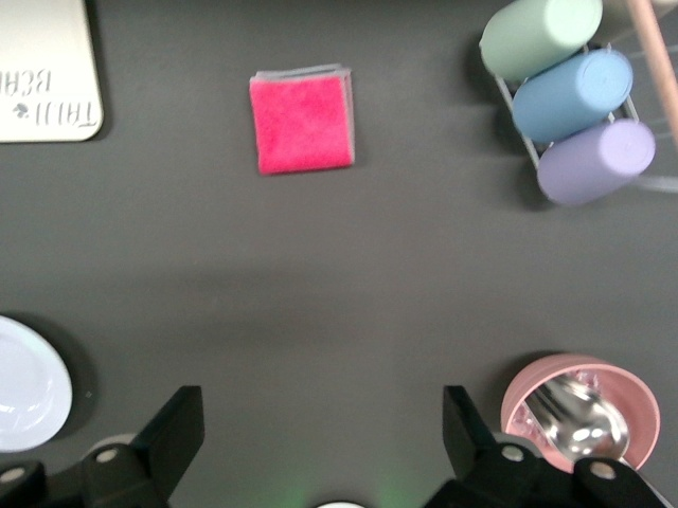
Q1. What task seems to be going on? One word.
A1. Tidying

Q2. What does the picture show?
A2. A black gripper is over a grey surface with a folded pink cloth, a pink container holding a shiny metal utensil, a round white dish, pastel cups in a rack and part of a white board.

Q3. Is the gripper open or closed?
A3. The gripper is open.

Q4. Between pixel (x=599, y=142) and the pink bowl seen at (x=580, y=413), how far is it (cm)?
A4. 37.3

